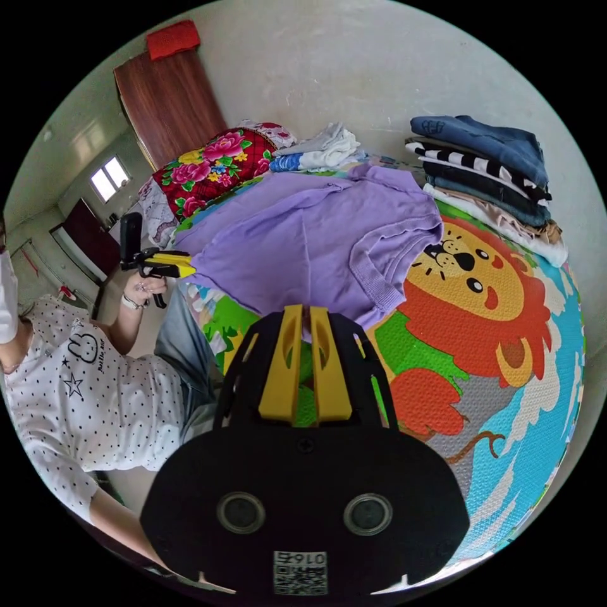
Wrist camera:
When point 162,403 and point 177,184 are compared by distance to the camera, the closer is point 162,403.
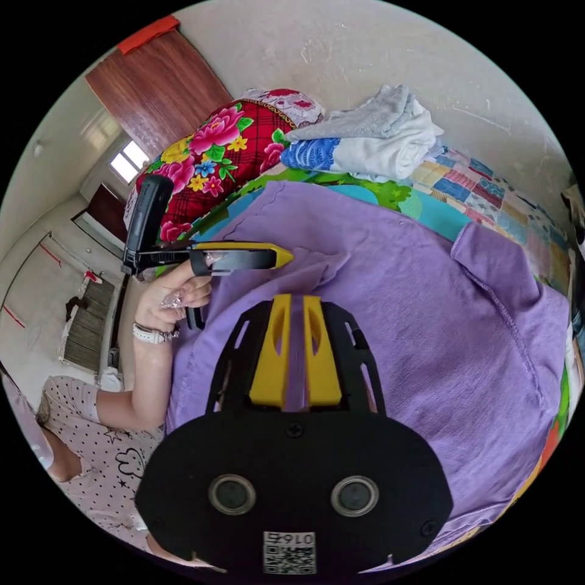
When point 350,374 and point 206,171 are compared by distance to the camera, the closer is point 350,374.
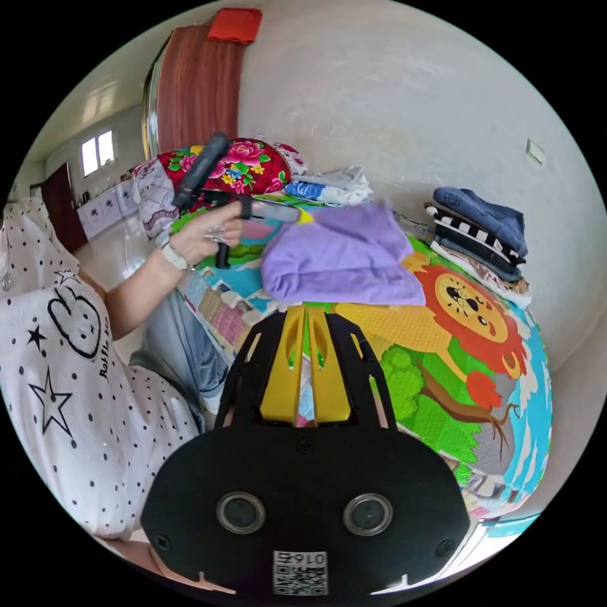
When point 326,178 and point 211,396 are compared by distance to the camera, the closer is point 211,396.
